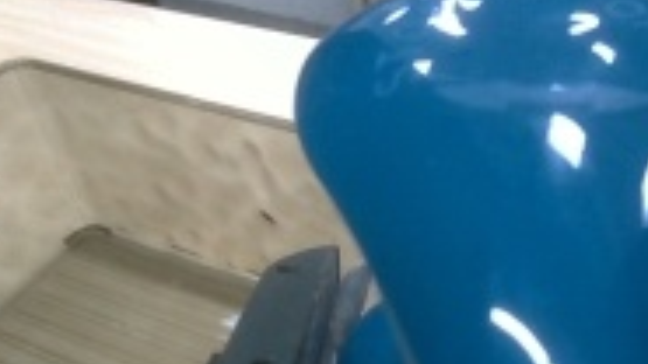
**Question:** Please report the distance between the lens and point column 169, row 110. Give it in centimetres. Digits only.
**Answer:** 25.3

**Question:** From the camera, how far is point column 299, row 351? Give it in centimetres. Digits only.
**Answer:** 7.7

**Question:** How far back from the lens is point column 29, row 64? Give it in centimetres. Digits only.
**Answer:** 27.3

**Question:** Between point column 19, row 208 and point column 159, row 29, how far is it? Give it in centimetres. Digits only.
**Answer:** 19.4

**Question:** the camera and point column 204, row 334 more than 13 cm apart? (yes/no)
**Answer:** Yes.

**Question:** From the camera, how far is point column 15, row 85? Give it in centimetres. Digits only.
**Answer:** 27.4

